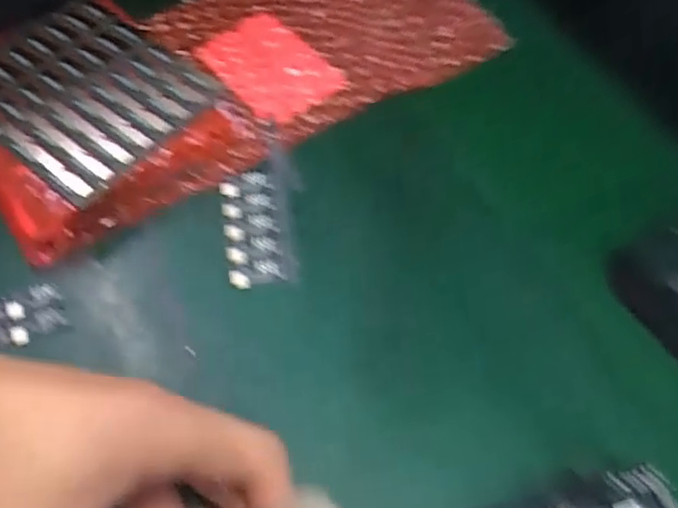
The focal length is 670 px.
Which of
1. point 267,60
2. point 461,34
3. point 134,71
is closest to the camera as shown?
point 134,71

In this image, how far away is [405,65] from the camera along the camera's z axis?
1.278 feet

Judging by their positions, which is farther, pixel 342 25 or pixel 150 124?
pixel 342 25

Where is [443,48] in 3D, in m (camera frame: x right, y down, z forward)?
(0.059, -0.120, 0.395)

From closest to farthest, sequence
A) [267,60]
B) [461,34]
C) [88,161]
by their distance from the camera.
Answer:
[88,161]
[267,60]
[461,34]

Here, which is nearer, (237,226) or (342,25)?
(237,226)

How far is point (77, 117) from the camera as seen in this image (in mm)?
308

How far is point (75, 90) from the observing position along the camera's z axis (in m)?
0.319

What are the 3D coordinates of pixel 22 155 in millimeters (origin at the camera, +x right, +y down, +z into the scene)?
(-148, -46, 296)

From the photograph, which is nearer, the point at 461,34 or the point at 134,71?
the point at 134,71

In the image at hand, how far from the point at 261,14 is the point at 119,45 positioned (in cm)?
9.2

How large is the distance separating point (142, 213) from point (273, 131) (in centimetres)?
8.1

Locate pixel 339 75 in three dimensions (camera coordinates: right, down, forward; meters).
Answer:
(-0.001, -0.097, 0.360)

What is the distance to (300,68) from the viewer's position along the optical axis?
36.3 centimetres

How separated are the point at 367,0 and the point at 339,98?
0.097 metres

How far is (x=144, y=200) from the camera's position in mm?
309

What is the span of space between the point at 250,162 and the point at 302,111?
0.139 ft

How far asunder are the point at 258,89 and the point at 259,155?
0.140 ft

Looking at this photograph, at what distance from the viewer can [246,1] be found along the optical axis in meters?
0.390

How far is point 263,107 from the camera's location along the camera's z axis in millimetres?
347

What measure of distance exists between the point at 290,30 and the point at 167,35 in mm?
70

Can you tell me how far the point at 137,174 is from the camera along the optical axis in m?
0.294

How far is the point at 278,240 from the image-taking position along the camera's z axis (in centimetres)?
31.0
